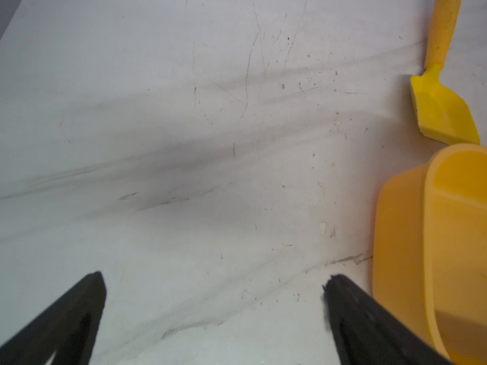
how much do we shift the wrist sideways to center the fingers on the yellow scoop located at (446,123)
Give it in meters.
right by 0.248 meters
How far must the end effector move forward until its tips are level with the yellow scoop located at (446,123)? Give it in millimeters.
176 millimeters
